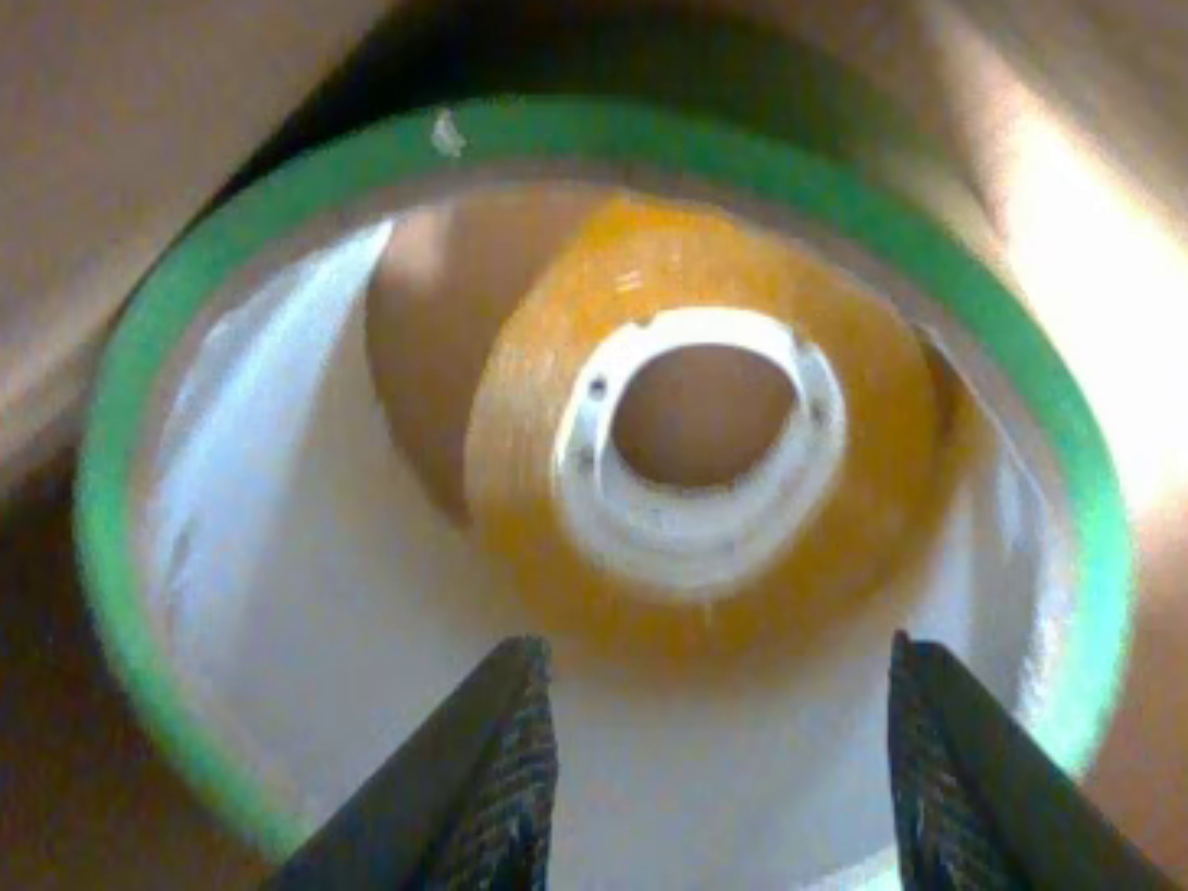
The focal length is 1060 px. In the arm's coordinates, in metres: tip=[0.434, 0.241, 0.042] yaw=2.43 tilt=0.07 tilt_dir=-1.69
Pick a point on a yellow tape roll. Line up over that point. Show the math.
Yellow tape roll: at (651, 259)
Going straight down, the gripper lands at: (739, 435)
Offset right in the picture: about -0.012 m
Offset up in the picture: about 0.024 m
Picture right, in the arm's axes = (cos(yaw), sin(yaw)) = (cos(2.43), sin(2.43)) = (-0.757, 0.653)
Picture up, in the arm's axes = (-sin(yaw), cos(yaw)) = (-0.653, -0.757)
Move = offset right * picture right + offset up * picture up = -0.012 * (-0.757, 0.653) + 0.024 * (-0.653, -0.757) = (-0.007, -0.026) m
New position = tip + move = (0.434, 0.241) + (-0.007, -0.026) = (0.427, 0.215) m
Length of the move = sqrt((-0.007)^2 + (-0.026)^2) = 0.027 m
Lined up before the move (within 0.02 m)? 0.027 >= 0.02, so no
